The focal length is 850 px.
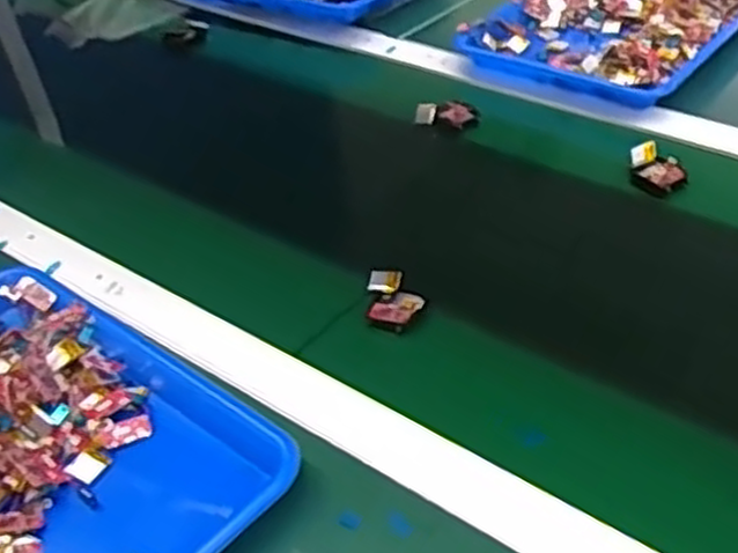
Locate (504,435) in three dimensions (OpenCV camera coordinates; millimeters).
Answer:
(93, 108, 568)

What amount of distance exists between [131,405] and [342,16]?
0.53 meters

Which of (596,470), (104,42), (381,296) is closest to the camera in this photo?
(596,470)

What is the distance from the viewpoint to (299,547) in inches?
18.91

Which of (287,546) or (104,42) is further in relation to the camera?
(104,42)

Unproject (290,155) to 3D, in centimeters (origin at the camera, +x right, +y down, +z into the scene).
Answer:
(-9.5, -15.3, 110.4)

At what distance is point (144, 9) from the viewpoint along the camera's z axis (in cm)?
136.1

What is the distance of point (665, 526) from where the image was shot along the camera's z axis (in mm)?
492

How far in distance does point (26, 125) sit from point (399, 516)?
3.677 feet

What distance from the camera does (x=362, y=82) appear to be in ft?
3.38

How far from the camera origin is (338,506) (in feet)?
1.65

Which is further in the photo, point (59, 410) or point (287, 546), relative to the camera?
point (59, 410)

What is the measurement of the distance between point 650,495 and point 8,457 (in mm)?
381

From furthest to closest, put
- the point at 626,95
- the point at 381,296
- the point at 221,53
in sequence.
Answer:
1. the point at 221,53
2. the point at 626,95
3. the point at 381,296

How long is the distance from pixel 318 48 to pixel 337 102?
0.251 ft

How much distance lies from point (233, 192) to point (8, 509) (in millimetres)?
642

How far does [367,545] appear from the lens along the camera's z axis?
48.0cm

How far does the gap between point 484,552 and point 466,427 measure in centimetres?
12.9

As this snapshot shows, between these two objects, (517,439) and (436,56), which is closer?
(517,439)

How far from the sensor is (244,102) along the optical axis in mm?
1040

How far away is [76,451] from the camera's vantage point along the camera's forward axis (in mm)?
547

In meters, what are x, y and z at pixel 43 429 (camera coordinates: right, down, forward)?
(-0.199, 0.096, 0.556)

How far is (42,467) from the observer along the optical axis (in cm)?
53.5
